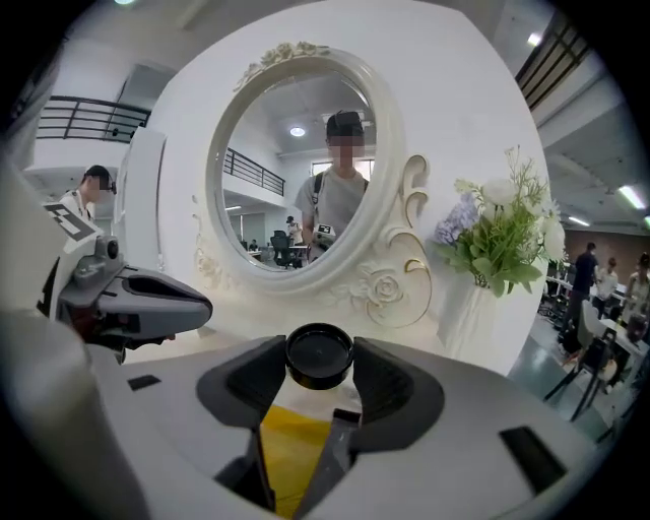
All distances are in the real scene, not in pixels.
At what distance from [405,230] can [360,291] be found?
13.4 cm

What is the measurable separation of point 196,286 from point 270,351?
22.21 inches

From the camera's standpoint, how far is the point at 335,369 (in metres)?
0.088

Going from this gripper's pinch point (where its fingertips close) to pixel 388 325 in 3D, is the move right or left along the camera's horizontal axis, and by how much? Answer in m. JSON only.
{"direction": "right", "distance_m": 0.134}

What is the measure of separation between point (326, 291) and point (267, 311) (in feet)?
0.539

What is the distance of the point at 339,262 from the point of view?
26.9 cm

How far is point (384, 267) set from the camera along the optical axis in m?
0.251

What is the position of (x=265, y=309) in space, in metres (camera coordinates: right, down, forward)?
(-0.137, 0.115, 0.360)

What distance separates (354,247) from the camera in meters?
0.255

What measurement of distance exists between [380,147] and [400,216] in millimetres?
122

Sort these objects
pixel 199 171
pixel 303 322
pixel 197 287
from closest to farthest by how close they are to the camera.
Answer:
1. pixel 303 322
2. pixel 199 171
3. pixel 197 287

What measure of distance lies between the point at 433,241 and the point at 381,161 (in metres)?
0.155

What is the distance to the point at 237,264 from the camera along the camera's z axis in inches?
14.48

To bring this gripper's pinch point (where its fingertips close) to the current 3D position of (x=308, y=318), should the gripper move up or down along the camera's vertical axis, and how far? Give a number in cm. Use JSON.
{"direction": "down", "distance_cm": 6.7}

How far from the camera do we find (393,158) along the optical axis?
0.681 feet

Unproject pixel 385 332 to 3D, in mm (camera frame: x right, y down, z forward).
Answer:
(123, 133, 266)

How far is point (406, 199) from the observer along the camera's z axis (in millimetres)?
219

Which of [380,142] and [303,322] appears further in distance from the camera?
[303,322]

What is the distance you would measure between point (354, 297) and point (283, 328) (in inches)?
6.20

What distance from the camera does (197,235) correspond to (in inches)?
16.14

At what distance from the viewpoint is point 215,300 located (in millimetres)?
404

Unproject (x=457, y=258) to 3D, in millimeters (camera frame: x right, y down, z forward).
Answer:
(219, -7, 198)

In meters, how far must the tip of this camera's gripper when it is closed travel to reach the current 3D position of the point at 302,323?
0.228

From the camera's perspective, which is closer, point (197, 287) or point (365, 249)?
point (365, 249)

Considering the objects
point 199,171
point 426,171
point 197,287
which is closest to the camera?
point 426,171

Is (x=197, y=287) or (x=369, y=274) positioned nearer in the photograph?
(x=369, y=274)

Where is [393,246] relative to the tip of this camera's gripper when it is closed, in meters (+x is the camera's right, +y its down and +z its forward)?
(0.129, -0.081, 0.135)
